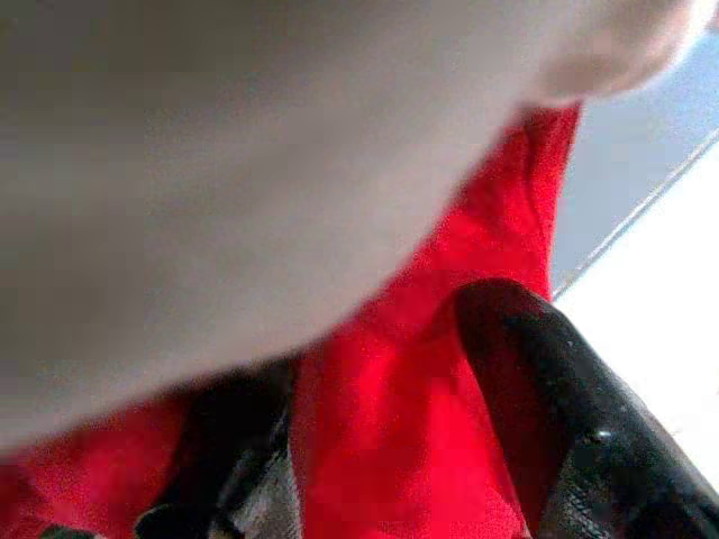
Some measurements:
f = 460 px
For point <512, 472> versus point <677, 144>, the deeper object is point <677, 144>.
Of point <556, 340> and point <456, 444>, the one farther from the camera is point <456, 444>.
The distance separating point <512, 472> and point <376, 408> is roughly 3.3 centimetres.
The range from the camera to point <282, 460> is 5.8 centimetres.
